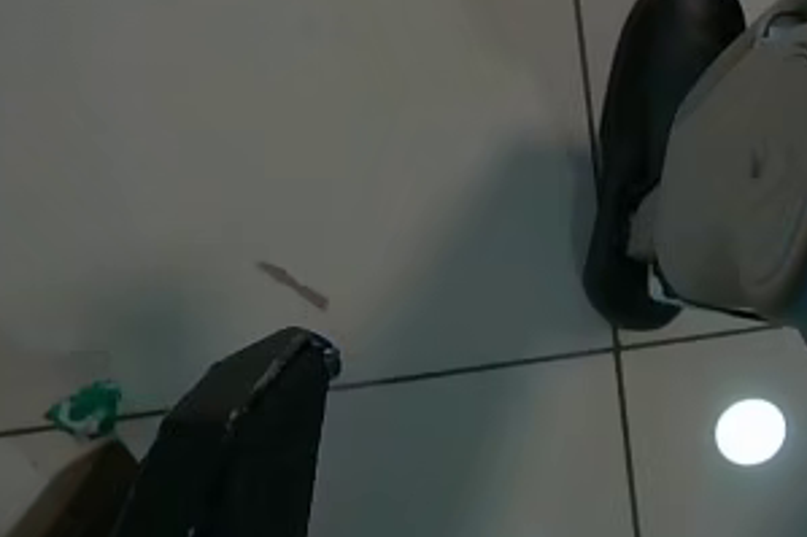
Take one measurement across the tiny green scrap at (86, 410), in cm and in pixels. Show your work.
Physical size ≈ 3.8 cm
Edges: (47, 410), (117, 410)
Size in the image = 117 − 47 = 70 px
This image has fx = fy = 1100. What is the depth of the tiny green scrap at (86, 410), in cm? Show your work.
Depth = focal length × physical size ÷ size in the image = 1100 × 3.8 ÷ 70 = 59.7 cm
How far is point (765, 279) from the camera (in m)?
0.252
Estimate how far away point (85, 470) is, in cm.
61.0
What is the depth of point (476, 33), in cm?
58.9
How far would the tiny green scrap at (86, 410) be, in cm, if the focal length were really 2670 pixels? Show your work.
Depth = focal length × physical size ÷ size in the image = 2670 × 3.8 ÷ 70 = 144.9 cm
